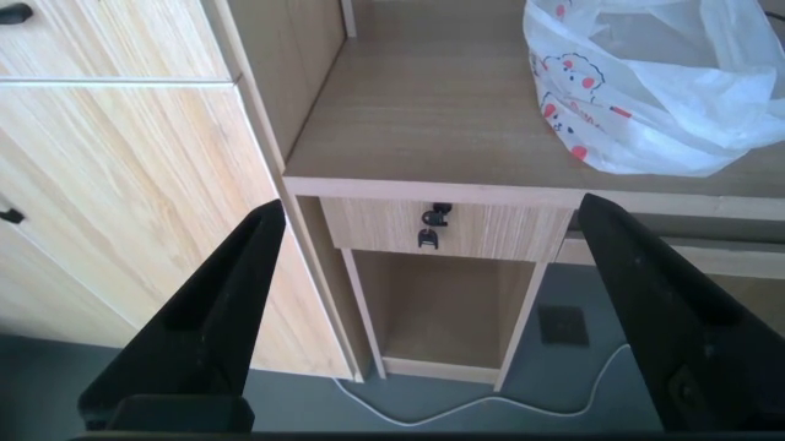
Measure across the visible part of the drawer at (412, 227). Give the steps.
Actual size ≈ 28.8 cm
Edges: (328, 223), (563, 235)
Apparent size = √((563 − 328)² + (235 − 223)²) = 235 px
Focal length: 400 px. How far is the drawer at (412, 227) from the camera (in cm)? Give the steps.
Depth = focal length × actual size ÷ apparent size = 400 × 28.8 ÷ 235 = 49.0 cm
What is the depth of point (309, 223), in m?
0.53
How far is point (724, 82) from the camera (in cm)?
31.6
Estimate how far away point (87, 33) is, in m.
0.34
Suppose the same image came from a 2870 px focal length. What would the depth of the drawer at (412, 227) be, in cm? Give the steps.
Depth = focal length × actual size ÷ apparent size = 2870 × 28.8 ÷ 235 = 351.7 cm
